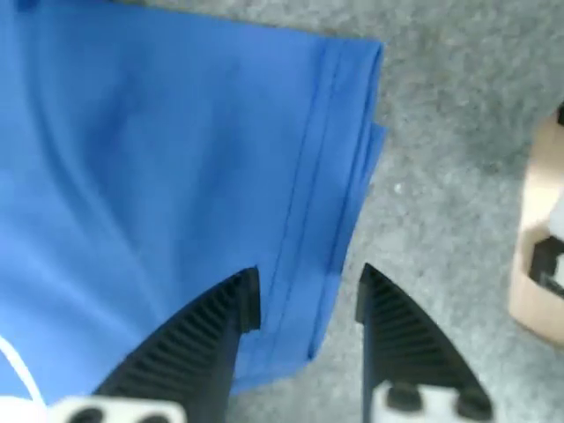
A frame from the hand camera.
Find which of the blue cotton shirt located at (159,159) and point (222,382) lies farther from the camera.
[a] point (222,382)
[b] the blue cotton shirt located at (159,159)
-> b
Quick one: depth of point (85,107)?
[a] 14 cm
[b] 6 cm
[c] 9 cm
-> a
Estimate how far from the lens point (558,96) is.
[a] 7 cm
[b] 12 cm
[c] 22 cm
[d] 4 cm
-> b
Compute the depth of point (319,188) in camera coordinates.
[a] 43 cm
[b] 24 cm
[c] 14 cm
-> c
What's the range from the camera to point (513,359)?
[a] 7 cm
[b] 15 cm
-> b
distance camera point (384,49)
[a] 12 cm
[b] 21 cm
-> a
